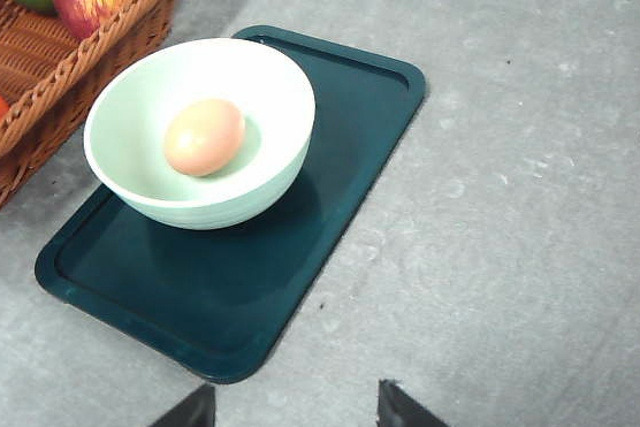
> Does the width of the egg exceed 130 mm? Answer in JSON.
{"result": false}
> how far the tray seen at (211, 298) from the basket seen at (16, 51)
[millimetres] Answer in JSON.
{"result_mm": 303}
